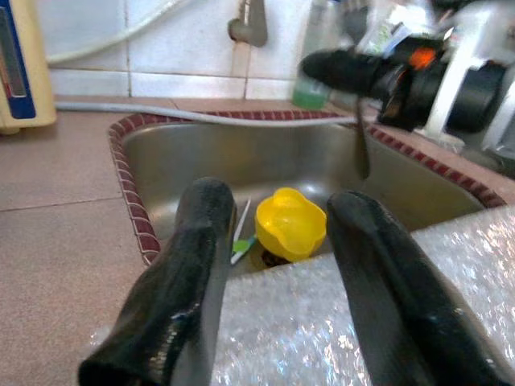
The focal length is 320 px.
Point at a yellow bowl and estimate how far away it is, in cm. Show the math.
Position in the image: (290, 223)
Endpoints: (261, 203), (317, 247)
Size in pixels = √((317 - 261)² + (247 - 203)²) = 71 px
Real size ≈ 10.3 cm
Distance = focal length × real size / size in pixels = 320 × 10.3 / 71 = 46.4 cm
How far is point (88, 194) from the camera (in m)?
0.260
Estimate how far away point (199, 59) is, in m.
0.497
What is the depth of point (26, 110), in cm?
28.5
